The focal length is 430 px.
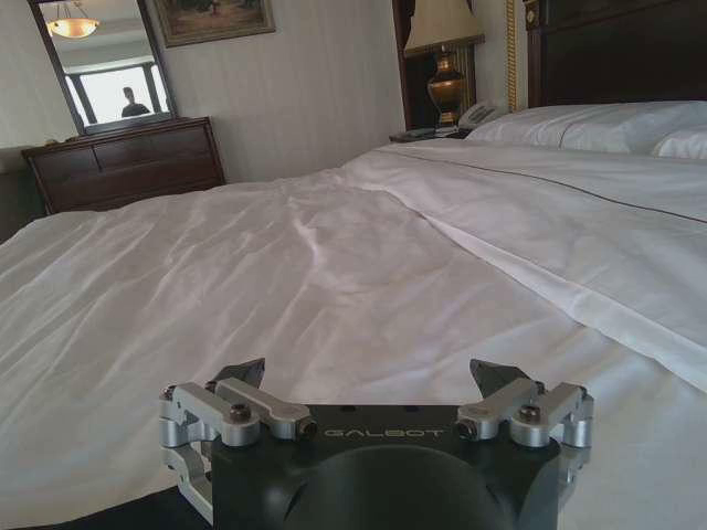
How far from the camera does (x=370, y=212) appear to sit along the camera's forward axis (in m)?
0.934

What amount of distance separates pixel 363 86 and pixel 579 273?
3411mm

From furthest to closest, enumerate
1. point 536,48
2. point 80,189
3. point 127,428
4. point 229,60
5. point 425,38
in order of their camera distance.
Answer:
point 229,60 → point 80,189 → point 425,38 → point 536,48 → point 127,428

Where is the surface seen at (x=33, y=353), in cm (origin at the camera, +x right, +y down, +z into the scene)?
(-42.2, 11.4, 57.6)

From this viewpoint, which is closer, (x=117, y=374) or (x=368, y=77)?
(x=117, y=374)

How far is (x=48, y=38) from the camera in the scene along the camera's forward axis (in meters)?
2.879

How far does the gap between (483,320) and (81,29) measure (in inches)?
140.26

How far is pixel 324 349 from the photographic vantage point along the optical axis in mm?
490

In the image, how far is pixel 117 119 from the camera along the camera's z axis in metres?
3.150

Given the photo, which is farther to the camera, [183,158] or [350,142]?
[350,142]

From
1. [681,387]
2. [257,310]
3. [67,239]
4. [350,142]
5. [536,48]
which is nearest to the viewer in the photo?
[681,387]

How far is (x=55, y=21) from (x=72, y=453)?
3.523m

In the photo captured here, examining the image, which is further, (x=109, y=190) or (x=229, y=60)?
(x=229, y=60)

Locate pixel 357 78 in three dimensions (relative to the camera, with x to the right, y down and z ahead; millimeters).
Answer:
(70, -1545, 3502)

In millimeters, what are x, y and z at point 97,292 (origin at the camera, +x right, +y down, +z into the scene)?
(-436, 40, 748)

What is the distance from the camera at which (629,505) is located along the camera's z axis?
0.266 metres

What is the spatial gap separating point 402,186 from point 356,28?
114.93 inches

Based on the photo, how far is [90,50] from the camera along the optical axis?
2974 millimetres

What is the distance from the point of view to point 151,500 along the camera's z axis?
31.4 cm

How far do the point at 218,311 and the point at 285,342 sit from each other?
0.474ft

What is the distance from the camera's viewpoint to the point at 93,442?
398mm

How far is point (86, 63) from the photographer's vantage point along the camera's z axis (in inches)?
117.79

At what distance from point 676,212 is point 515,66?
193.0 cm
